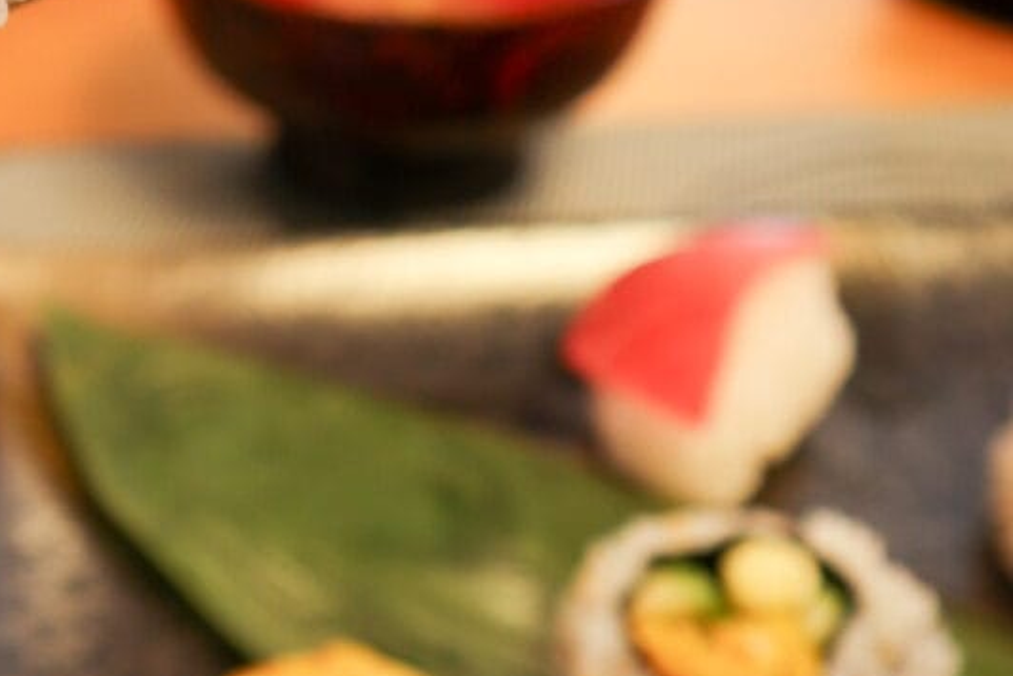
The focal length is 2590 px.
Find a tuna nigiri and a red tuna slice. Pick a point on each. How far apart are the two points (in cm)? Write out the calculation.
Tuna nigiri: pixel (715, 357), depth ≈ 28.5 cm
Red tuna slice: pixel (680, 315), depth ≈ 29.2 cm
Difference in the image plane ≈ 0.5 cm
Depth difference = 29.2 - 28.5 = 0.7 cm
Distance = sqrt(difference in the image plane^2 + depth difference^2) = sqrt(0.5^2 + 0.7^2) = 0.9 cm
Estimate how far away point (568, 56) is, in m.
0.312
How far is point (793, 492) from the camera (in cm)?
29.2
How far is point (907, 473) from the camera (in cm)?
29.4
